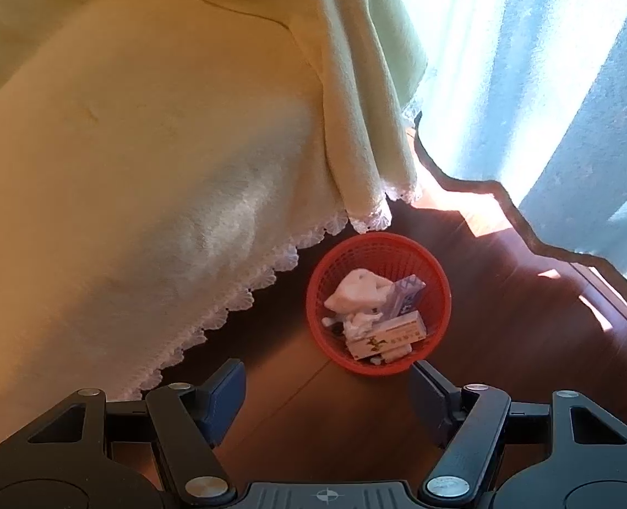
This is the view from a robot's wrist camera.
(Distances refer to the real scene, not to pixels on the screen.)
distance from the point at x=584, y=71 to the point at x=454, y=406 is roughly 13 inches
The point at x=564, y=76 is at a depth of 12 inches.
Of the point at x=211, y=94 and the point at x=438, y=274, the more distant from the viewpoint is the point at x=438, y=274.
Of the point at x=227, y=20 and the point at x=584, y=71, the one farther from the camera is the point at x=227, y=20.
